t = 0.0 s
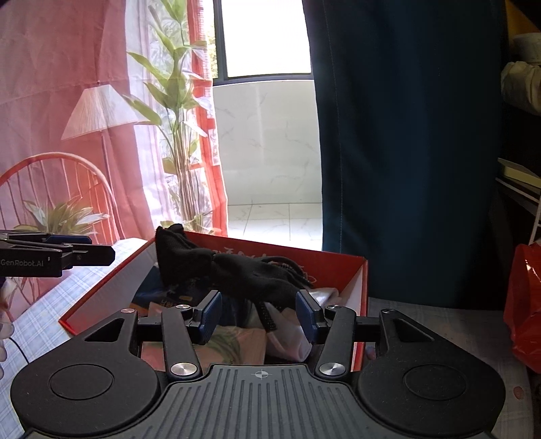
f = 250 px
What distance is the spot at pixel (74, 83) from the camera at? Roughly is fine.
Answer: Around 0.40 m.
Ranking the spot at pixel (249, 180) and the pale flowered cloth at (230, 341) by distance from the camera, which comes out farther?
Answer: The spot at pixel (249, 180).
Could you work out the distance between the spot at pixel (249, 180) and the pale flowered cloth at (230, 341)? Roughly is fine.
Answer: Around 1.88 m.
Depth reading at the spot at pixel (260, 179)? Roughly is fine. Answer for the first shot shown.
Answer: Around 2.01 m.
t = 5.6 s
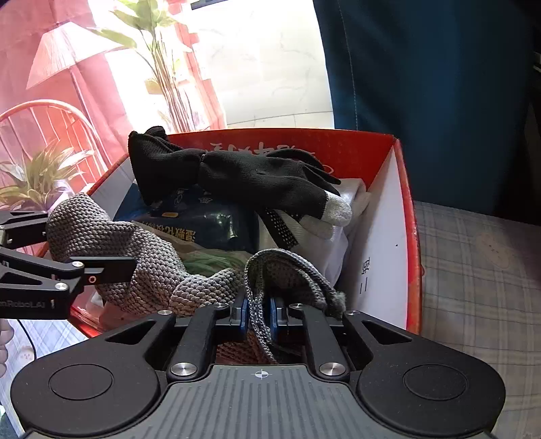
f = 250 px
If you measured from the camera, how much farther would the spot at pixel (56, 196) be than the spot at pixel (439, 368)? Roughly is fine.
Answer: Around 0.39 m.
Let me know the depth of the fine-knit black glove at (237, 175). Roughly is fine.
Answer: Around 0.18 m.
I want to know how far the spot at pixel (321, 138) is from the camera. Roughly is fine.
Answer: Around 0.22 m.
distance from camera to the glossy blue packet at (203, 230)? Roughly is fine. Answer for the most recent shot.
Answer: Around 0.19 m.
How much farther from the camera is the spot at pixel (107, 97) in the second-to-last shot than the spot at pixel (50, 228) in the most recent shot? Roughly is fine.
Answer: 0.35 m.
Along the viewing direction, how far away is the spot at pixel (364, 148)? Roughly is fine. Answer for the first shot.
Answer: Around 0.32 m.
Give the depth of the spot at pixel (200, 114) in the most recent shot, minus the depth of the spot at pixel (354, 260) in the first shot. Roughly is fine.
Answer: 0.51 m.
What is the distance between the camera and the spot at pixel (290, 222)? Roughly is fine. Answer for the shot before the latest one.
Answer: Around 1.77 m.
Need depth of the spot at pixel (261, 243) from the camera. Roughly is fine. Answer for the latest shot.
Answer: Around 0.19 m.
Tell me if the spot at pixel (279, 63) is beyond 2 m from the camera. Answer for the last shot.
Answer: Nope.
